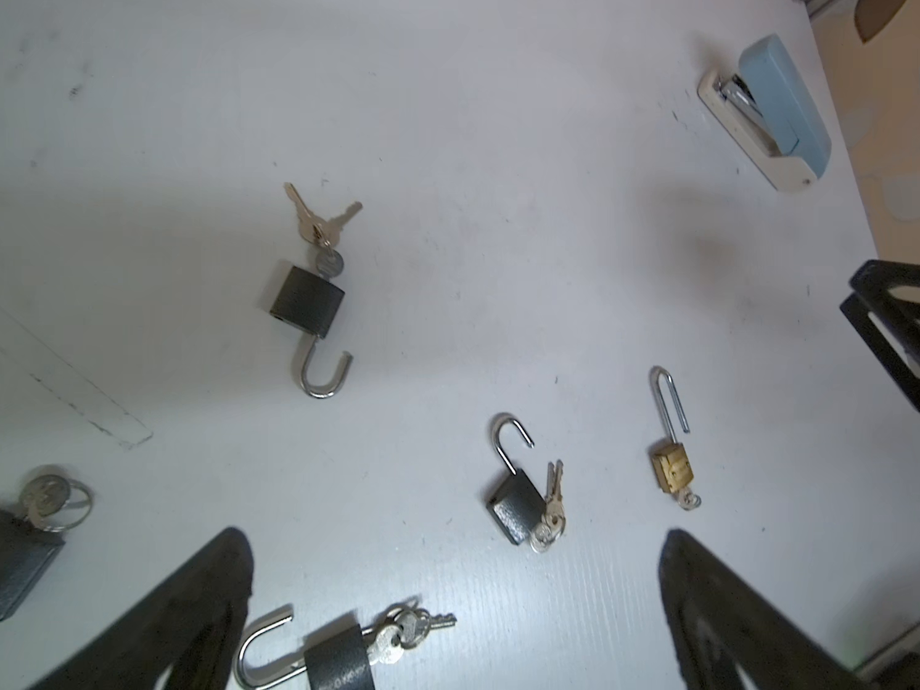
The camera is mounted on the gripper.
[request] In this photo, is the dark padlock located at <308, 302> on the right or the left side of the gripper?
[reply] Left.
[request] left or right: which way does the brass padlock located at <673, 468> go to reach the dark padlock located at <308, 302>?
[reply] Left.
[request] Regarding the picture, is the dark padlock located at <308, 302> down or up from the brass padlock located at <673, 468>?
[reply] Up.
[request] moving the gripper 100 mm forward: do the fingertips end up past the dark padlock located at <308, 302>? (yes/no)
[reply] No.
